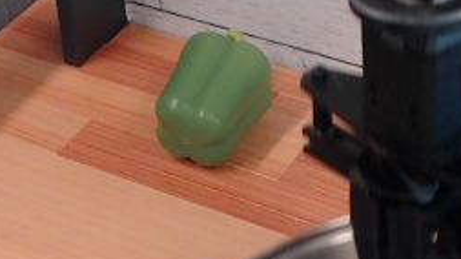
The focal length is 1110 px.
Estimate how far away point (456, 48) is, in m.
0.285
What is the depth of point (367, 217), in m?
0.331
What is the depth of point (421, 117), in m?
0.294
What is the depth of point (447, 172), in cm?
29.7
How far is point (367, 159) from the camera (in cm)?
32.9
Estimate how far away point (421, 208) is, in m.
0.309
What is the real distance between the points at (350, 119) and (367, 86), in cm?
1.8
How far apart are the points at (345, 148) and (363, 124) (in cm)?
2.5
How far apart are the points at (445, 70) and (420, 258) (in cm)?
5.8
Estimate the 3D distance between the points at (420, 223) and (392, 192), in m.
0.022
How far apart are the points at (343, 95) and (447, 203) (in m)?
0.049
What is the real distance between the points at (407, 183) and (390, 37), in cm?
5.1
